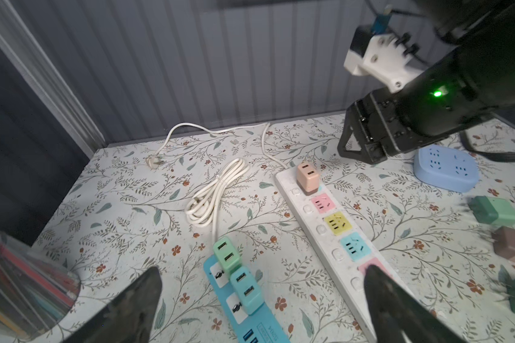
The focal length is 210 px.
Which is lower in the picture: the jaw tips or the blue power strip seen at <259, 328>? In the picture, the blue power strip seen at <259, 328> appears lower than the jaw tips.
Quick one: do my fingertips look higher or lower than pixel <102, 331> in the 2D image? In the 2D image, the fingertips appear higher than pixel <102, 331>.
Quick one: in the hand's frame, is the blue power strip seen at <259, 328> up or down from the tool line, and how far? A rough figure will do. The gripper should go 20 cm down.
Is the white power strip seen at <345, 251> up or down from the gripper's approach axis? You'd move down.
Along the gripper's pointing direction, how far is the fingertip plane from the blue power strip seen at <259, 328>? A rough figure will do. Around 8 cm to go.
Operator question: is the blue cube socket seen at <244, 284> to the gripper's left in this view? Yes
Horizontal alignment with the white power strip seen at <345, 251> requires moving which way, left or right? Right, judging by the image.
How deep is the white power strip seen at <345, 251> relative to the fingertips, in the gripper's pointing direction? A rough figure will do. It's 16 cm.
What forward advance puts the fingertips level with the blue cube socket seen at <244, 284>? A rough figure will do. Something like 10 cm.
